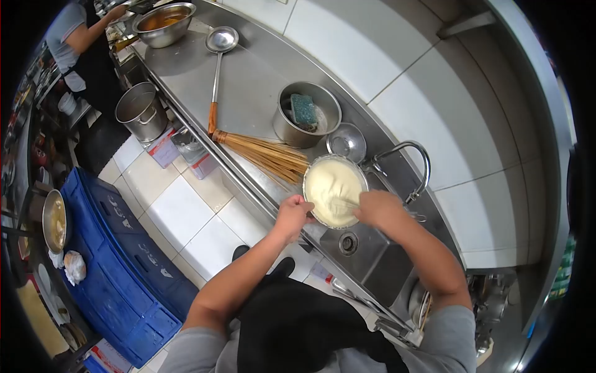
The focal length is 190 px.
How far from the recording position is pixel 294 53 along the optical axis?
0.581 metres

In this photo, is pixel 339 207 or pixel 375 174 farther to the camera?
pixel 375 174

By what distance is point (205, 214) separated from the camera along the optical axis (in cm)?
119.5

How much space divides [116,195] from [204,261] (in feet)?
2.589

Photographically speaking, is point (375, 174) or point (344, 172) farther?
point (375, 174)

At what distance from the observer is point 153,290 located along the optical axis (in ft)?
2.005

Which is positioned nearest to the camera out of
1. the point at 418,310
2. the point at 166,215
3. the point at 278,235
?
the point at 278,235

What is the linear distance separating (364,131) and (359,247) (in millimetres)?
593

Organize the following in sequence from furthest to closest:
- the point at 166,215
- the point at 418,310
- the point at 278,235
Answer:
the point at 166,215, the point at 418,310, the point at 278,235

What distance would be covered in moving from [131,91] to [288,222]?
1.006 metres

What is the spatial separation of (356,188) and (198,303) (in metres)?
0.518

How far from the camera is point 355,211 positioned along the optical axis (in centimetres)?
42.8

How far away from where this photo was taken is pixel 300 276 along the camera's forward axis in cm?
133.7

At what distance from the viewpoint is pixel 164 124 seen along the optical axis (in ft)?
2.882

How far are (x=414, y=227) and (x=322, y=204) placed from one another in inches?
10.87

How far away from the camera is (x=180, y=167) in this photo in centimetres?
122.7

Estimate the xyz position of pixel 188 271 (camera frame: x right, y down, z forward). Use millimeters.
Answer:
(-717, 558, 1112)

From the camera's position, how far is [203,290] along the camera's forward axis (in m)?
0.308

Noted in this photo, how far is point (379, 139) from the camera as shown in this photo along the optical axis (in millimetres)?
583

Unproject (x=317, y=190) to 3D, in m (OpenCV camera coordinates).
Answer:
(0.074, -0.004, 0.532)

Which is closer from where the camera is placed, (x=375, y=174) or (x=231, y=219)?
(x=375, y=174)

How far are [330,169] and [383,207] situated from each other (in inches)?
9.62

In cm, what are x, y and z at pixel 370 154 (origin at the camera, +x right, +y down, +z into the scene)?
(27.9, -13.1, 62.6)
